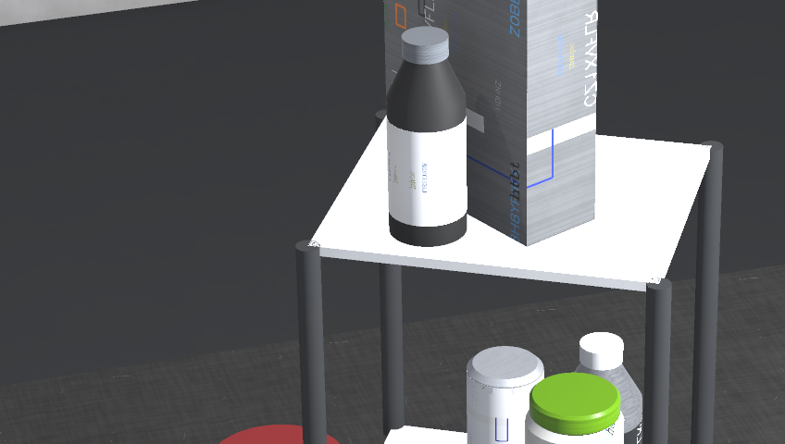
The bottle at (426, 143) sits 1.96 m from the camera.
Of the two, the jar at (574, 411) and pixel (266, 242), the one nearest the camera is the jar at (574, 411).
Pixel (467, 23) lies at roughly 1.97 m from the camera.
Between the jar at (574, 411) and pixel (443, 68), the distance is 0.25 m.
